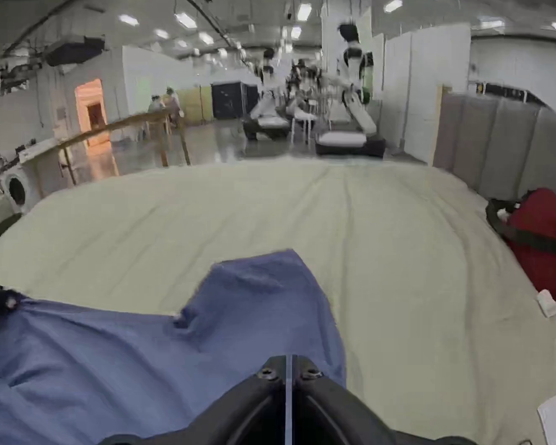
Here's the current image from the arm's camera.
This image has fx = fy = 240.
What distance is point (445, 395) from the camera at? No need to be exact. 15cm
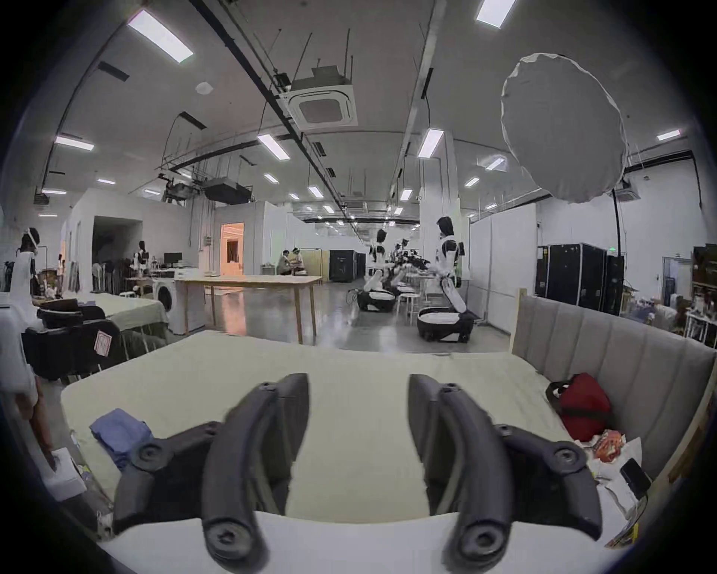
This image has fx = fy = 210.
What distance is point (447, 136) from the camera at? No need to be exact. 506cm
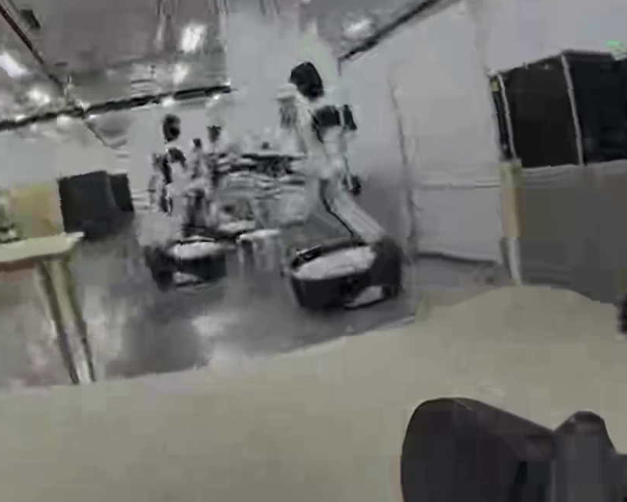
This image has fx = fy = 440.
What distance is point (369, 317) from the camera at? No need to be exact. 256cm
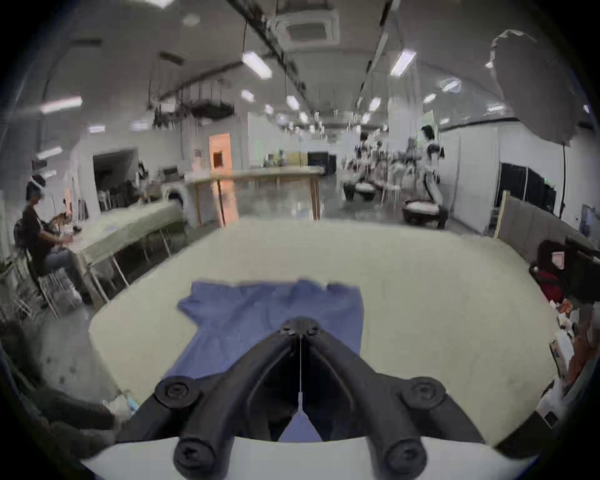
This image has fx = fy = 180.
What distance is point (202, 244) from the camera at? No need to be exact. 84cm
